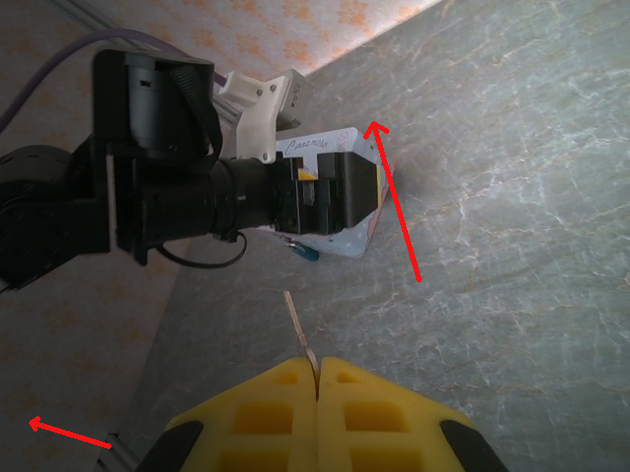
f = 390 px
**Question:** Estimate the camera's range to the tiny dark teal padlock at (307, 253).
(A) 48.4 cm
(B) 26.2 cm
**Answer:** (A)

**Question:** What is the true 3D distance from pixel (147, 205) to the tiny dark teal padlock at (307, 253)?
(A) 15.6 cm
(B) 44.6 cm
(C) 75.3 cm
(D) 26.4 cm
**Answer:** (D)

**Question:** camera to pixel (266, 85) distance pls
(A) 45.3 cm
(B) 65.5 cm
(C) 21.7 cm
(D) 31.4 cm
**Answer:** (D)

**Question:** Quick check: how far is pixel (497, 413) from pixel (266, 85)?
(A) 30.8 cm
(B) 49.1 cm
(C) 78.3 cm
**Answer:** (A)

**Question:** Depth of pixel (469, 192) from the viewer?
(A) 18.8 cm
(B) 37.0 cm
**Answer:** (B)

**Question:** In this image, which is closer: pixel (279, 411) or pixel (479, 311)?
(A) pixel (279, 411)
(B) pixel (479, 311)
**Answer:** (A)

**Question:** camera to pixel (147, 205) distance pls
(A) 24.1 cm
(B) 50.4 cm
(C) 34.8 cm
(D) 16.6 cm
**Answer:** (A)

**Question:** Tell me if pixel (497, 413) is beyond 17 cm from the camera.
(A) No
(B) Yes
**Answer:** (B)

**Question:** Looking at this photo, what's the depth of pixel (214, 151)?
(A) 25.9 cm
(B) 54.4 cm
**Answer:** (A)

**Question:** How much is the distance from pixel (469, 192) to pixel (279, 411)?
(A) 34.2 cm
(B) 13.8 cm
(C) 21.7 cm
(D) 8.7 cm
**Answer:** (A)

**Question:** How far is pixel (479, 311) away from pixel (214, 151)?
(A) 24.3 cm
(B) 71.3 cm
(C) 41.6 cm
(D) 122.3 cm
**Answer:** (A)

